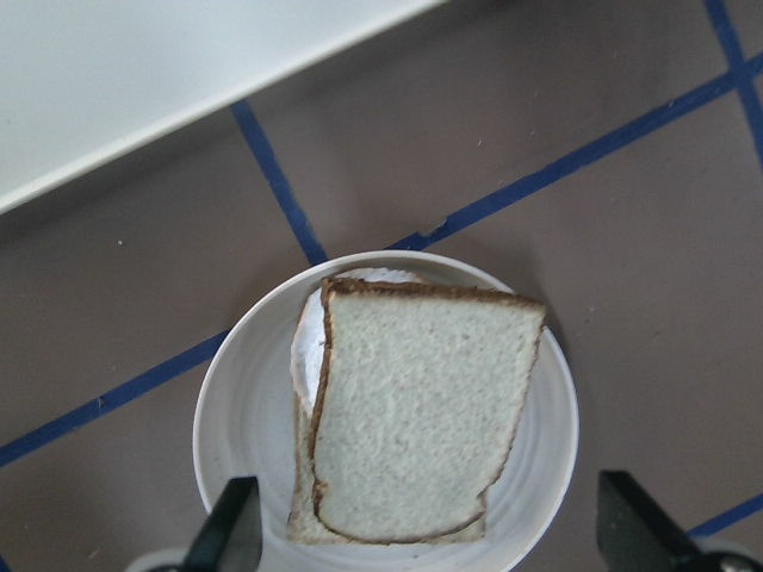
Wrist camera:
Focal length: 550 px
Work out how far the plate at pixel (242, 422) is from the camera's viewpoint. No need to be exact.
29 centimeters

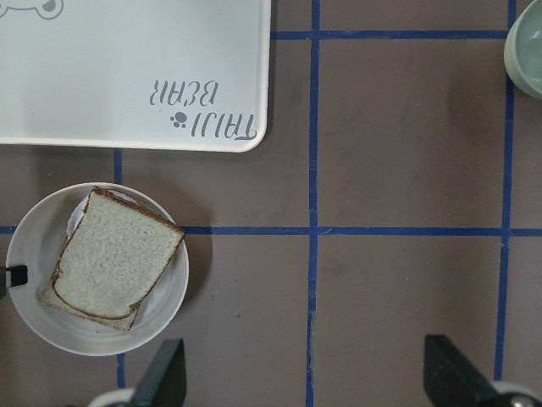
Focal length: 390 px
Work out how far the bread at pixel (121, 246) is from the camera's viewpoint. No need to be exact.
45 centimeters

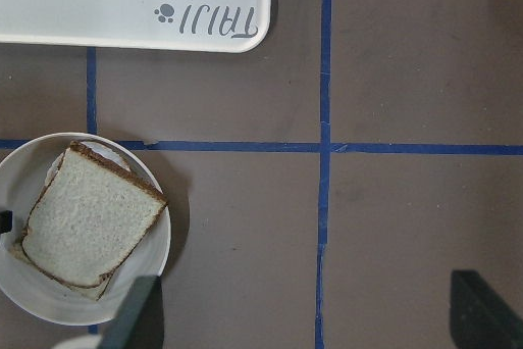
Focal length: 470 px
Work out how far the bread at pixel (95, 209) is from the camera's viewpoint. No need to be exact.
46 centimeters

